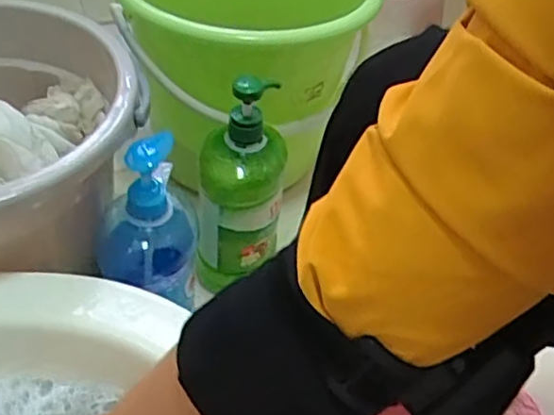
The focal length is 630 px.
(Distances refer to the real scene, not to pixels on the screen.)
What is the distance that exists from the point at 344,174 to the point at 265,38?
1.205ft

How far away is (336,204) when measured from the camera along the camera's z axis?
0.918 ft

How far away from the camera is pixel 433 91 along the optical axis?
246 millimetres

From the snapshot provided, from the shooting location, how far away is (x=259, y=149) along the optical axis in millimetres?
642

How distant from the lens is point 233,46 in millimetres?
612

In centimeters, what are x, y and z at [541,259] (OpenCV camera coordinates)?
(9.8, 1.9, 24.1)

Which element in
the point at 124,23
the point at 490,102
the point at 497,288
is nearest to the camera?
the point at 490,102

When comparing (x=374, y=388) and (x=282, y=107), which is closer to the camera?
(x=374, y=388)

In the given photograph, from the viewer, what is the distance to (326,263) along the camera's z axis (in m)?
0.268

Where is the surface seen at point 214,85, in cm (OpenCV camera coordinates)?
(-6.6, -13.0, 66.0)

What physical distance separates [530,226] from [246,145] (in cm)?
42.4

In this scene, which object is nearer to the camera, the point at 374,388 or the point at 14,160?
the point at 374,388

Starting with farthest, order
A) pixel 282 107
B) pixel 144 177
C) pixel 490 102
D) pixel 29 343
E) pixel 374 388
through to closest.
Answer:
pixel 282 107
pixel 144 177
pixel 29 343
pixel 374 388
pixel 490 102

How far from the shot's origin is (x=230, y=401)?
0.328 metres

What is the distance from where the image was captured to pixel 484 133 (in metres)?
0.226

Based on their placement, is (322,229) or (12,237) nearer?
(322,229)

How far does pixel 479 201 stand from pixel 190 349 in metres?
0.172

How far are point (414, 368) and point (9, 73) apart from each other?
0.541 metres

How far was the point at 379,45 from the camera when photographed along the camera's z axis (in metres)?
1.131

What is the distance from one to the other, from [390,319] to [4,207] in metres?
0.308

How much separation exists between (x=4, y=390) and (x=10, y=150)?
0.205m

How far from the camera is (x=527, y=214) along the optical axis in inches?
9.01

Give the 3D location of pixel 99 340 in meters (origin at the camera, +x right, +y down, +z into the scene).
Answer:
(-0.134, 0.100, 0.475)
